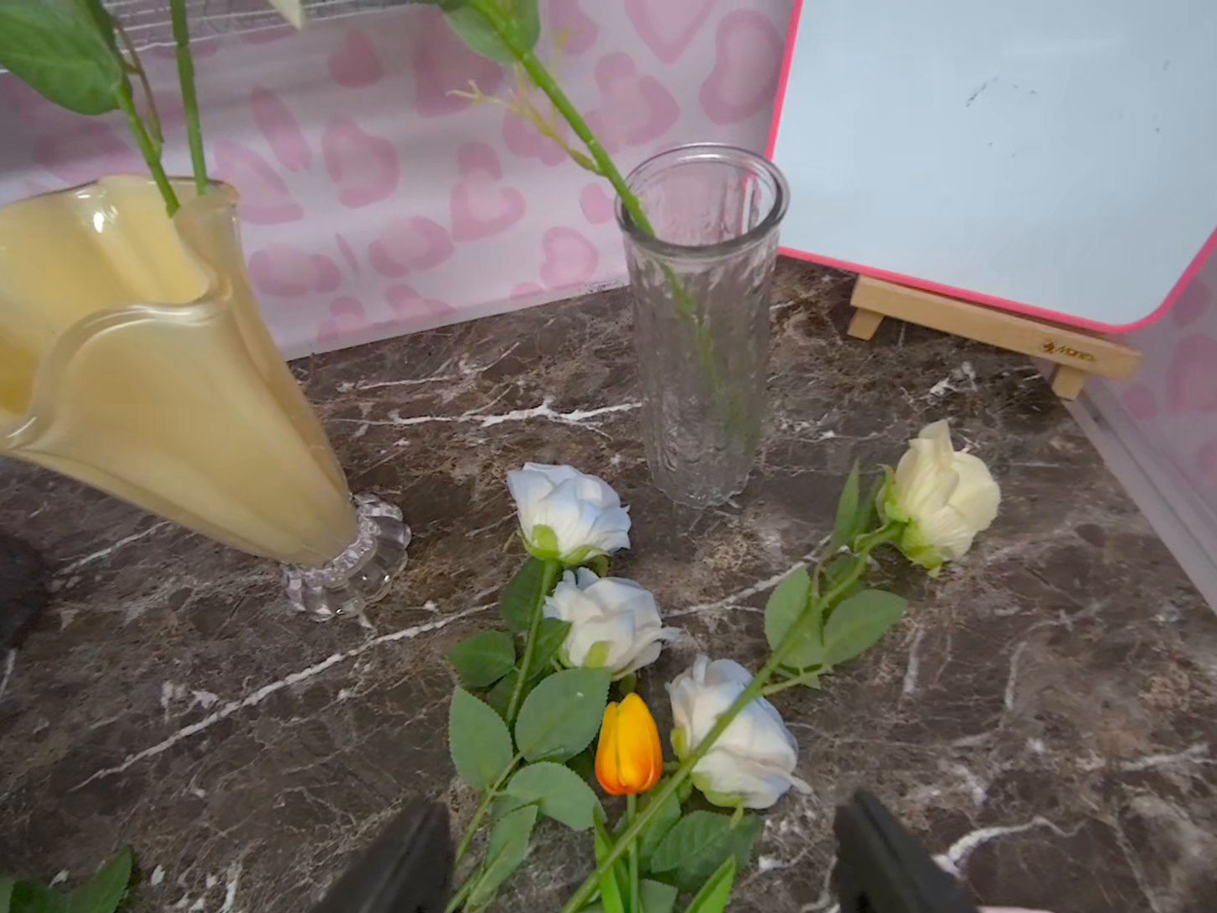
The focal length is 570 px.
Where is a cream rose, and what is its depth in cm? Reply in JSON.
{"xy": [941, 495], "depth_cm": 32.6}
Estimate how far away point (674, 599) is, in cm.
37.4
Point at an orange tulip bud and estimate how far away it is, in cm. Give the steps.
Location: (627, 743)
Opposite edges: (598, 745), (660, 745)
Apparent span = 660 - 598 = 62 px
Physical span ≈ 3.2 cm
Distance from the camera = focal length * physical span / apparent span = 570 * 3.2 / 62 = 29.4 cm
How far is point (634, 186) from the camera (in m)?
0.265
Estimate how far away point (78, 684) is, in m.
0.386
